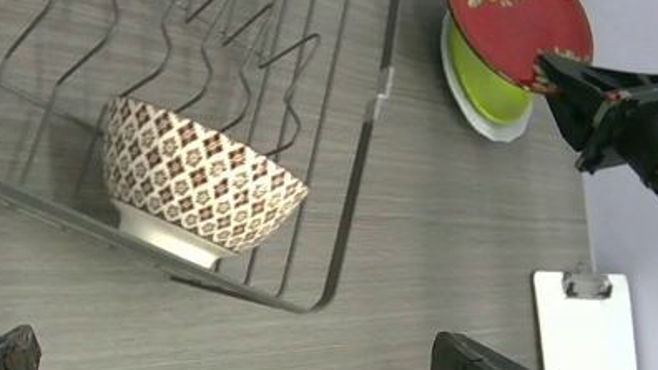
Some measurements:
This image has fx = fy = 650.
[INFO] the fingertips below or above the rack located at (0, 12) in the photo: below
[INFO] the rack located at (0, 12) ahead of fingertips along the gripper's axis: 0.271 m
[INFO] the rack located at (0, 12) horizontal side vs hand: left
